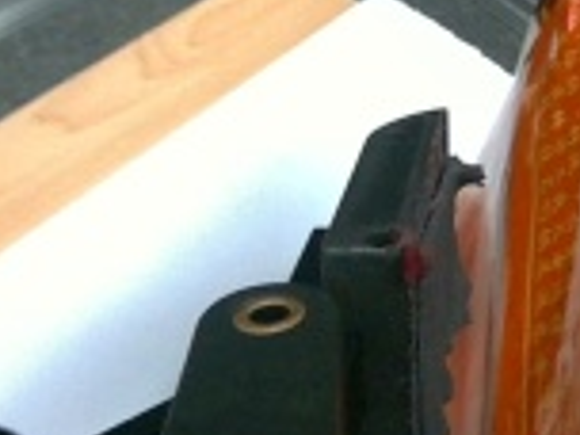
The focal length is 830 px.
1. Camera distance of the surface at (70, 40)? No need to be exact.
I'd say 123 cm.
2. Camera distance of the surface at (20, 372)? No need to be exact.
I'd say 33 cm.
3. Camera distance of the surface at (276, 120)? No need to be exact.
I'd say 39 cm.
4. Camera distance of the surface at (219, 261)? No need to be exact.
I'd say 36 cm.
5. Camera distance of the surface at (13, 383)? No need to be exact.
I'd say 33 cm.
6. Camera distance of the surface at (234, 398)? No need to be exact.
I'd say 6 cm.
